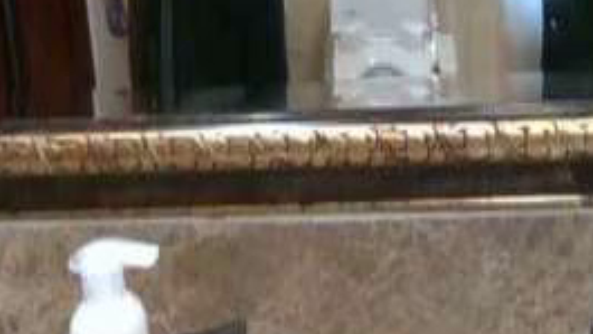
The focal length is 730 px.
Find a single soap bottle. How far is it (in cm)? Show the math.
Pixel: (110, 312)
Edge pixels: (75, 307), (147, 309)
Size in the image = √((147 - 75)² + (309 - 307)²) = 72 px
Physical size ≈ 3.2 cm
Distance = focal length · physical size / size in the image = 730 · 3.2 / 72 = 32.4 cm
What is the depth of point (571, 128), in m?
0.391
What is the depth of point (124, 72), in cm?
157.7
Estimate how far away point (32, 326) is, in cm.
43.4
